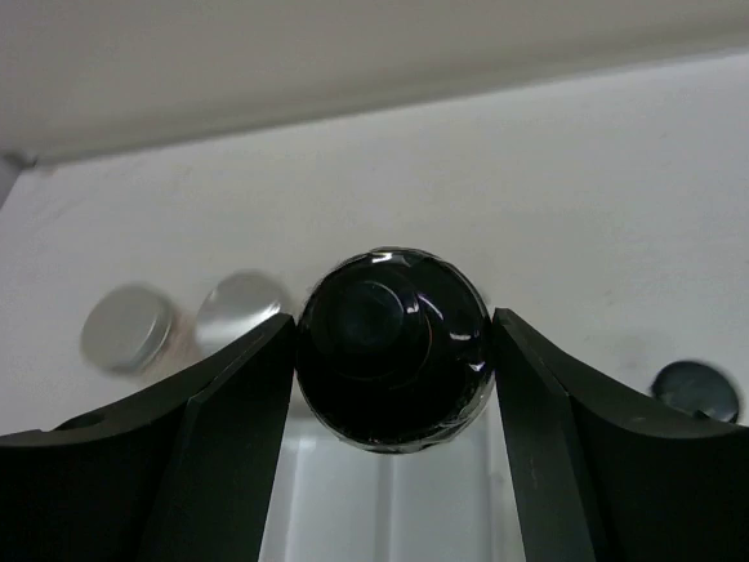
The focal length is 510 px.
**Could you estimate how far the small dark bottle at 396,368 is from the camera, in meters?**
0.129

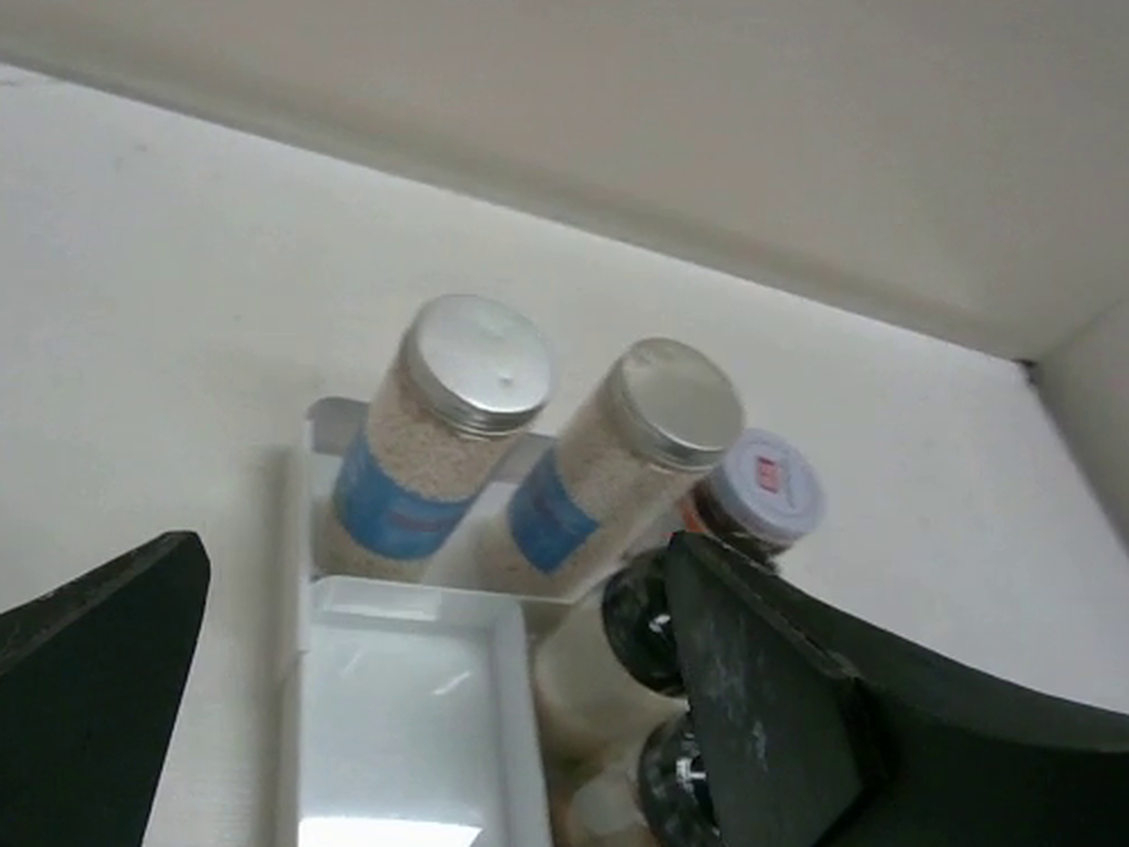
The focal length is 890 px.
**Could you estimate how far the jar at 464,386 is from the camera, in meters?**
0.313

